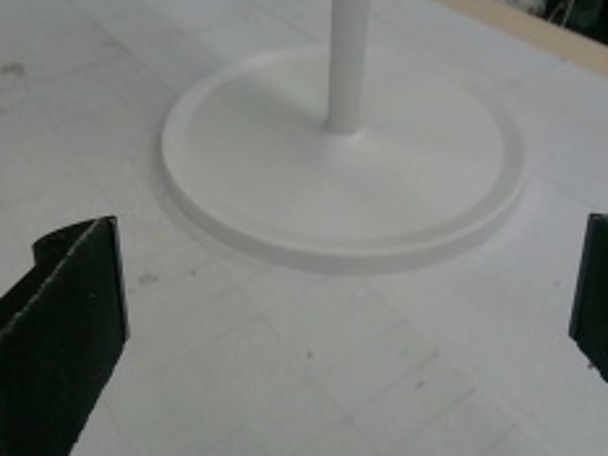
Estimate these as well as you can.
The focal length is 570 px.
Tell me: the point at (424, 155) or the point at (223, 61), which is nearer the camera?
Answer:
the point at (424, 155)
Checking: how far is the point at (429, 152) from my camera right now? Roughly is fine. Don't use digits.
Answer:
thirty-one centimetres
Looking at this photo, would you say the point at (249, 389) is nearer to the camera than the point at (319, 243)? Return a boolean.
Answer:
true
